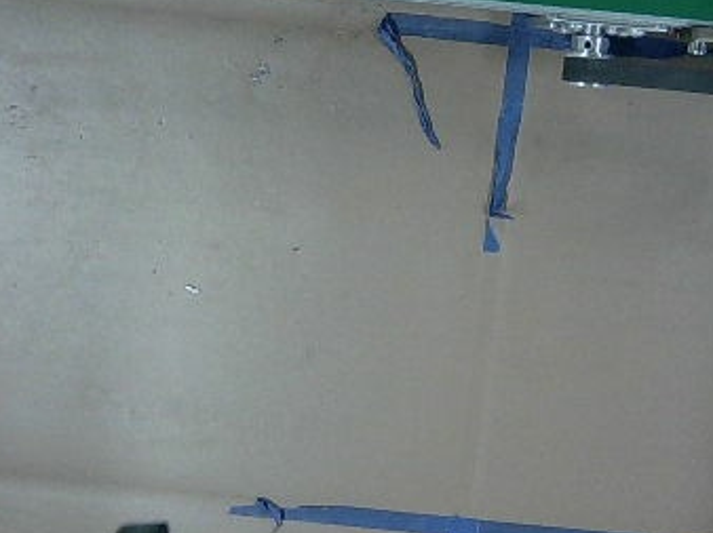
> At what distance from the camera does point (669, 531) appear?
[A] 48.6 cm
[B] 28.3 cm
[A]
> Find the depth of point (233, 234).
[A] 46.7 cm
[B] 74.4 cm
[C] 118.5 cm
[A]
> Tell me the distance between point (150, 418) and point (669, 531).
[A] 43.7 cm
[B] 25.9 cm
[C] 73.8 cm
[B]
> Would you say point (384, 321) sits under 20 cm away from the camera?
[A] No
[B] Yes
[A]
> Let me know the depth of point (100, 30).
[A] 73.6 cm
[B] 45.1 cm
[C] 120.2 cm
[B]
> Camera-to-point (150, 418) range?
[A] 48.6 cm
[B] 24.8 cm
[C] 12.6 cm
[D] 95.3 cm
[A]
